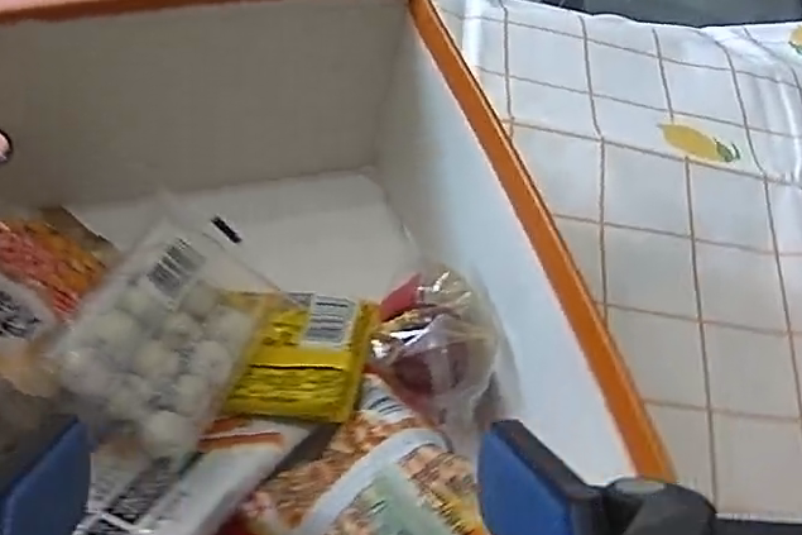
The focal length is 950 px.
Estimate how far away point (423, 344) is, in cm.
33.2
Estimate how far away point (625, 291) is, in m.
0.418
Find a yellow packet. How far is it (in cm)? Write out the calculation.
Position in the image: (303, 367)
Endpoints: (253, 347), (362, 374)
Size in pixels = √((362 − 253)² + (374 − 347)²) = 112 px
Physical size ≈ 4.2 cm
Depth = focal length × physical size ÷ size in pixels = 950 × 4.2 ÷ 112 = 35.6 cm
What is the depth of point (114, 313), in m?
0.317
